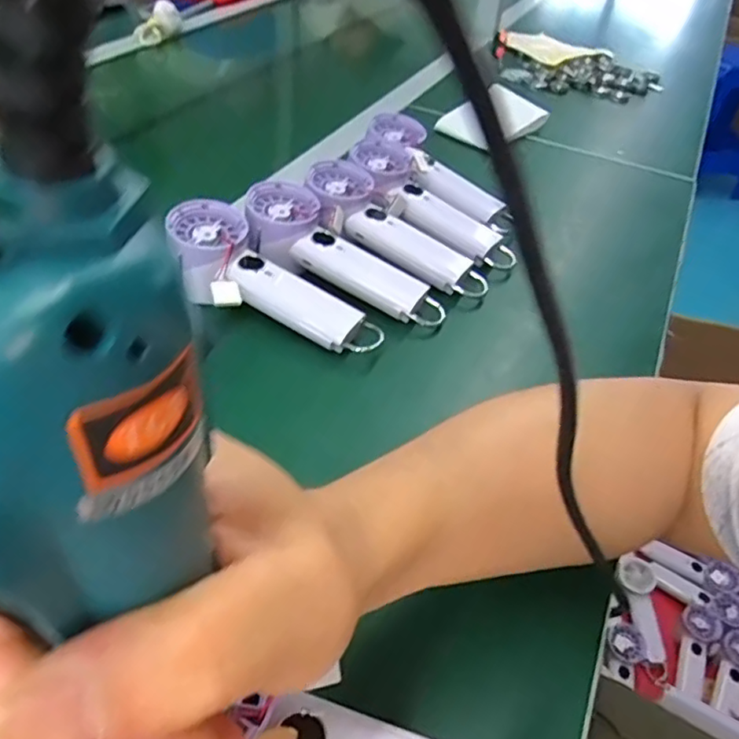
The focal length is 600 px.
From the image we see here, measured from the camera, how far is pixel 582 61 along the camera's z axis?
102.5cm

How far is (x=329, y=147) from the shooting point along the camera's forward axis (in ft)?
2.969

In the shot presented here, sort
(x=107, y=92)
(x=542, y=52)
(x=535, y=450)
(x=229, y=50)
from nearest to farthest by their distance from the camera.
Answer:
(x=535, y=450), (x=542, y=52), (x=107, y=92), (x=229, y=50)

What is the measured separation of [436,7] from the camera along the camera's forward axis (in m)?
2.503

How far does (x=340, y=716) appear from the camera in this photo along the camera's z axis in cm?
25.3

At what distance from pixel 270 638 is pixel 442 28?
115.22 inches

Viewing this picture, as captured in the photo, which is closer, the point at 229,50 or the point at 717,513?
the point at 717,513

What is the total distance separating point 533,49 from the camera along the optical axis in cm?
109.3

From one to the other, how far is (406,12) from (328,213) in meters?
2.346

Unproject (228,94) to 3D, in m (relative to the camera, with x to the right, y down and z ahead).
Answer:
(-0.364, -0.708, 1.549)

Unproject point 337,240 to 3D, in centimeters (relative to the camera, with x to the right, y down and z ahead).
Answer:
(-2.7, -11.1, 51.7)

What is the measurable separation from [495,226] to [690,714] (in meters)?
0.872

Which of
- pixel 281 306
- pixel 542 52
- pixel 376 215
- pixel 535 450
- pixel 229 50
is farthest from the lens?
pixel 229 50

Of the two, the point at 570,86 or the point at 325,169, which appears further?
the point at 570,86

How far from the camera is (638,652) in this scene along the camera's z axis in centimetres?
103.5

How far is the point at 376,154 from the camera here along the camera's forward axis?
0.617 metres

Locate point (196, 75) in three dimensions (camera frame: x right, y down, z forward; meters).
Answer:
(-0.425, -0.725, 1.479)

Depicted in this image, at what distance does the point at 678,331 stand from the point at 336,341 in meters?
0.781

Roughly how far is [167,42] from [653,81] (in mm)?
839

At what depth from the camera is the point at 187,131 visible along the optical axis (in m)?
1.570

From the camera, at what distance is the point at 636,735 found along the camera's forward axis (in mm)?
424

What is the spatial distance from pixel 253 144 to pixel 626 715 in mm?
1638

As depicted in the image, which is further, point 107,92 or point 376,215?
point 107,92
